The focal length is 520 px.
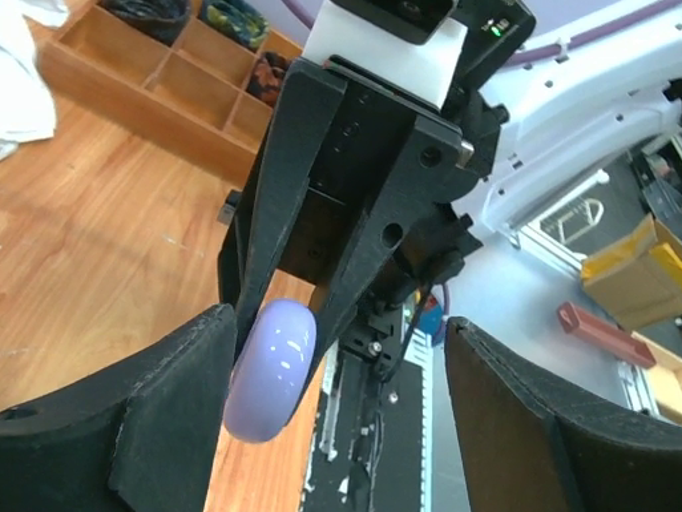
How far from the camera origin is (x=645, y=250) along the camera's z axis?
31.53 inches

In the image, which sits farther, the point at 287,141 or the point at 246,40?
the point at 246,40

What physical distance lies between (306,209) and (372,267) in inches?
1.86

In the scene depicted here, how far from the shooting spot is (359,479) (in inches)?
17.32

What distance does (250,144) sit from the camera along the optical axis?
1.927 ft

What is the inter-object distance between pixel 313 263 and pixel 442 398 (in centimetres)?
36.2

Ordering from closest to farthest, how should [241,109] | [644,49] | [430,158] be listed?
1. [430,158]
2. [644,49]
3. [241,109]

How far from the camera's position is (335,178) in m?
0.22

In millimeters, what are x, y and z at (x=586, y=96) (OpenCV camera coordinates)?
(168, -109, 353)

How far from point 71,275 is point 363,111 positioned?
0.30 meters

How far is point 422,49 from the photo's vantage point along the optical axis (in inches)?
7.69

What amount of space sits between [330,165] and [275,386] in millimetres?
95

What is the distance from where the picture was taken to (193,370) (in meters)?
0.11

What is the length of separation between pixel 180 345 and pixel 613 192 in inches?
177.98

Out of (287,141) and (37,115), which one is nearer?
(287,141)

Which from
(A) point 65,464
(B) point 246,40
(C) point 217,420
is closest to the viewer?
(A) point 65,464

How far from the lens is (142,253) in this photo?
44.5cm

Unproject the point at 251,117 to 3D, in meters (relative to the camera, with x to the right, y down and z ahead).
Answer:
(-0.100, -0.156, 0.583)

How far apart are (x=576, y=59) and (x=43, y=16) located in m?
0.51

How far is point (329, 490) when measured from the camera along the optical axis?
1.378 ft

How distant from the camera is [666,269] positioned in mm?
800

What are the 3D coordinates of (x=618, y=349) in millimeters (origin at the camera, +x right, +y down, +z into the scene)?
(437, 146, 814)

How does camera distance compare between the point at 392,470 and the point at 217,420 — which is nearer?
the point at 217,420
